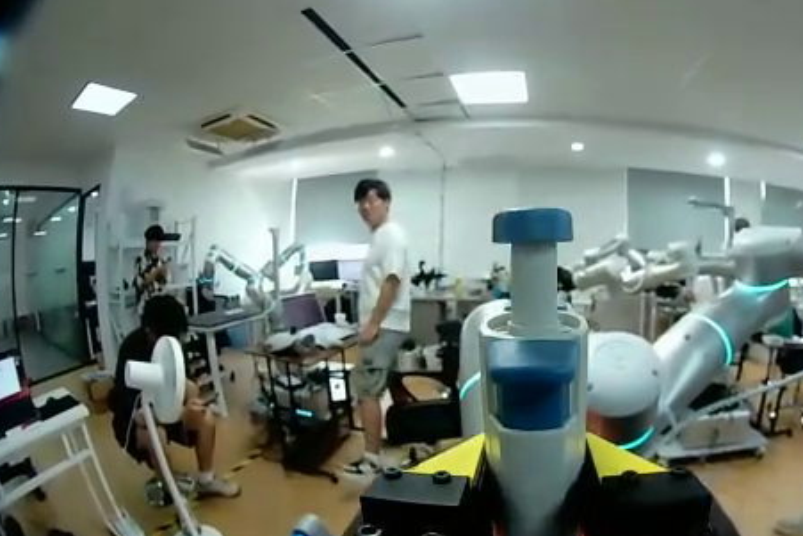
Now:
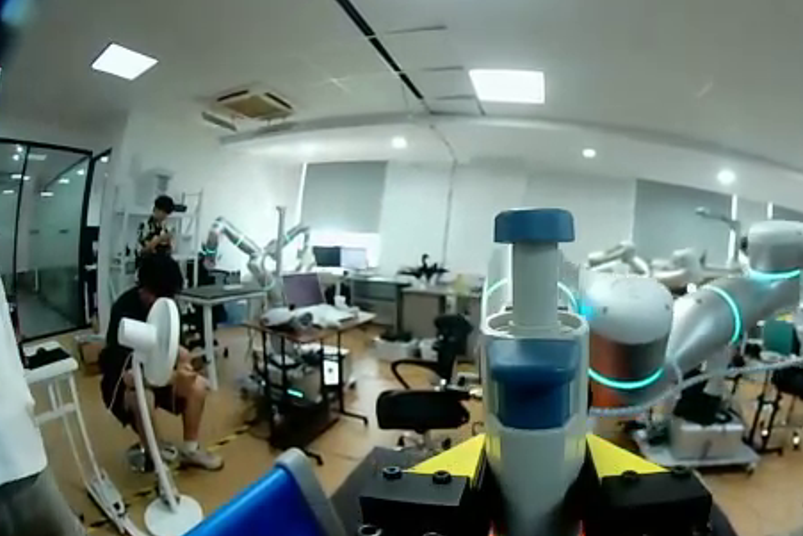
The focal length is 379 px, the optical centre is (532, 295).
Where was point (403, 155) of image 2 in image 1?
[391, 164]
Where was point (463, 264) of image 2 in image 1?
[461, 268]
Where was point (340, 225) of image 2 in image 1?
[335, 237]
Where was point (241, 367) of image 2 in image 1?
[248, 390]
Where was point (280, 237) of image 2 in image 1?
[276, 258]
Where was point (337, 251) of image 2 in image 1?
[334, 265]
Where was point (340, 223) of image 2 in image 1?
[335, 236]
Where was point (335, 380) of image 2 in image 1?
[343, 395]
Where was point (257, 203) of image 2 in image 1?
[250, 224]
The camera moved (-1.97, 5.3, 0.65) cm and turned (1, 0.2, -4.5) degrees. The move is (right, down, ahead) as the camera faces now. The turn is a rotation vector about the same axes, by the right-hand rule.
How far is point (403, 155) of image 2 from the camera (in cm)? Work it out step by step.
Match in image 1: (391, 164)
Lens distortion: too large to triangulate
Depth by eye ≈ 481.4 cm
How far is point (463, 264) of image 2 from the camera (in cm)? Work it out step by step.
Match in image 1: (461, 268)
Lens distortion: small
Without the rotation = (461, 268) rotated by (-1, -0.2, 4.5) degrees = (462, 269)
Disparity in y = 269 − 264 = 5 px, too small to triangulate
Depth by eye ≈ 519.8 cm
